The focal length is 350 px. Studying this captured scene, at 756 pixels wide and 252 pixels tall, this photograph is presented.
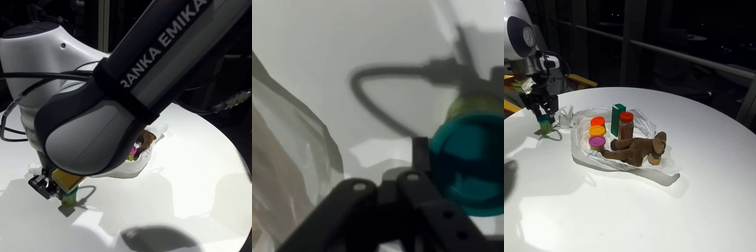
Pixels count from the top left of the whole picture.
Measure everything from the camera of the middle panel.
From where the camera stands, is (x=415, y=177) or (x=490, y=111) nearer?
(x=415, y=177)

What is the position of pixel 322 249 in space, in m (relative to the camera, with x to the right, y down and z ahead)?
(-0.014, 0.031, 0.092)

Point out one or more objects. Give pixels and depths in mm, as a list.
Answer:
- teal-lidded tub [482,181]: 152 mm
- translucent plastic bag [253,114]: 197 mm

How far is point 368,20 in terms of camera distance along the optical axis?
19.4cm

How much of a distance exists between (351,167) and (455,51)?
10.3cm

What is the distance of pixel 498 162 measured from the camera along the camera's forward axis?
149mm

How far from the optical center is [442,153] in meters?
0.153

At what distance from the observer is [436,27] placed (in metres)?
0.187

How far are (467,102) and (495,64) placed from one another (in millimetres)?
30

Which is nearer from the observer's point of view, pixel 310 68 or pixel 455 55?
pixel 455 55

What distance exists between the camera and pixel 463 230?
90mm

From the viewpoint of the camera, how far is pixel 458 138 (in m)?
0.150

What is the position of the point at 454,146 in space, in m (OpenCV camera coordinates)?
(0.034, 0.009, 0.151)

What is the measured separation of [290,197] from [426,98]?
0.313 feet

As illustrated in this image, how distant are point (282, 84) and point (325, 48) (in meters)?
0.037

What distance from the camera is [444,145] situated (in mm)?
152

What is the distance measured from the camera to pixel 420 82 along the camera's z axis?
0.203 m

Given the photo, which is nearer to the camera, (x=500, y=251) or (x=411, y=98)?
(x=500, y=251)
